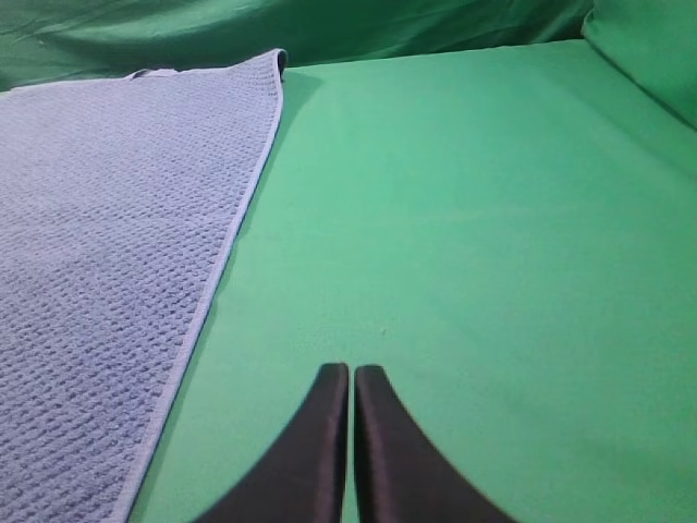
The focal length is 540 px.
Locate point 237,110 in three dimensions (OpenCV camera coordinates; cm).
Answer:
(-11.9, -14.8, 58.0)

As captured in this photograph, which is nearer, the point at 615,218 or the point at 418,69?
the point at 615,218

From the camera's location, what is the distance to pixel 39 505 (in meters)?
0.24

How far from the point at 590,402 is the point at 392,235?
0.548 ft

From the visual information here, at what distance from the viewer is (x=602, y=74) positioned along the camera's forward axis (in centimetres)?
54.3

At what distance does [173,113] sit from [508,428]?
1.623 ft

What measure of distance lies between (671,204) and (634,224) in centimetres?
3.6

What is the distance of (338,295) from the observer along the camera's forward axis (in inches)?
13.11

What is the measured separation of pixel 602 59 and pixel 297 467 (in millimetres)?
612

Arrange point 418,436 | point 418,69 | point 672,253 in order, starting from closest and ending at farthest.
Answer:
point 418,436, point 672,253, point 418,69

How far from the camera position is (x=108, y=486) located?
248 mm

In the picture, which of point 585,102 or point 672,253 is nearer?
point 672,253

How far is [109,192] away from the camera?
1.539 feet

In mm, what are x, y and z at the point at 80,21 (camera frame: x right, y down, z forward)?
(-346, -292, 698)

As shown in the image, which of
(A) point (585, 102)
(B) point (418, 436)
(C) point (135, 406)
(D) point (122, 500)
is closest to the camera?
(B) point (418, 436)

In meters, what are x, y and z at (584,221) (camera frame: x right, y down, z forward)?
(0.158, -0.017, 0.362)

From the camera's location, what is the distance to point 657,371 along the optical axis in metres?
0.26

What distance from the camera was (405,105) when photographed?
0.54 m

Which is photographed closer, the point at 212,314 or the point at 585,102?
the point at 212,314

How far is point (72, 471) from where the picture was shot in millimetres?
256

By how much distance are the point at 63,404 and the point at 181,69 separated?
1.765ft

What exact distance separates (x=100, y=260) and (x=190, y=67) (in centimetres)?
41.2

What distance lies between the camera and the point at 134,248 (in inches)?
15.31
